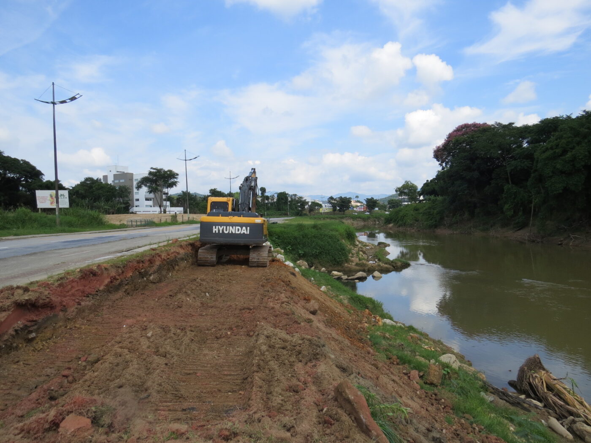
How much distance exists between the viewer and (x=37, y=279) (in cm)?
652

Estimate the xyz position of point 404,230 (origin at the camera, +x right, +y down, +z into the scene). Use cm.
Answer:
(1662, 145, 5572)

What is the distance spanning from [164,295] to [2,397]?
11.8 feet

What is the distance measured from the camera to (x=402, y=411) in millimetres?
3566

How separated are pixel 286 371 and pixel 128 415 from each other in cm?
150

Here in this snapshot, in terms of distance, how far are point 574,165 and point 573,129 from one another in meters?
2.79

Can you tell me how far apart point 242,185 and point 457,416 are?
11.6 m

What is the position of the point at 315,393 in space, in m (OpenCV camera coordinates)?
(0.19, 1.57, 3.32)

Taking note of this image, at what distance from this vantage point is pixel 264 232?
35.7ft

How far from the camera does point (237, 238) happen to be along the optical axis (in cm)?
1009

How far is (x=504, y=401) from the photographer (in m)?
6.41

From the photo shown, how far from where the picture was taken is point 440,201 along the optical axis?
5350 cm

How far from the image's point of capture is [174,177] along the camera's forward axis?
68.3m

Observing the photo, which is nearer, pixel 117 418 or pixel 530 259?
pixel 117 418

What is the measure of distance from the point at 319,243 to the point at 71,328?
1691 cm

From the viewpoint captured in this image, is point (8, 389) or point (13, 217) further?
point (13, 217)

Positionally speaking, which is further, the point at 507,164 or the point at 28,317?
the point at 507,164

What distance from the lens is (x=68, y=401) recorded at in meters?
3.02

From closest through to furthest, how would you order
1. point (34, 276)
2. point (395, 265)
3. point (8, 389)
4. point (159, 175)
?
1. point (8, 389)
2. point (34, 276)
3. point (395, 265)
4. point (159, 175)

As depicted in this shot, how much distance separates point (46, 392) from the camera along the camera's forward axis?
3.42 metres

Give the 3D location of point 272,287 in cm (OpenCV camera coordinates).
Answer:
(-52, 145, 806)

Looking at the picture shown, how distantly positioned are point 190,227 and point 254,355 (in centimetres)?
2504

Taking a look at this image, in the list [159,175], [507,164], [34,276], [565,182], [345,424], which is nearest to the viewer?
[345,424]
